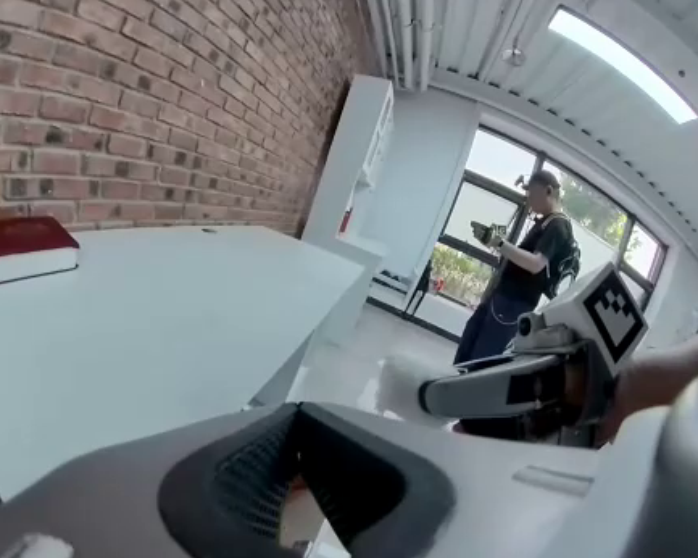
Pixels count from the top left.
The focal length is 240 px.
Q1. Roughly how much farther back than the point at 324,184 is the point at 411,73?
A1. 48 centimetres

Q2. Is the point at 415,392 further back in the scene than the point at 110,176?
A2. No

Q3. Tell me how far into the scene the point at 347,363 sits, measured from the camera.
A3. 174 centimetres

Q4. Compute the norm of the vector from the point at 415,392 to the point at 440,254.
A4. 330 centimetres

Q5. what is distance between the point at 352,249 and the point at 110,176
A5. 145 centimetres

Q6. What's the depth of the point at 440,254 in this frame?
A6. 322 centimetres

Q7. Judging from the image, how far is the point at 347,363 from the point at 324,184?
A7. 130 centimetres

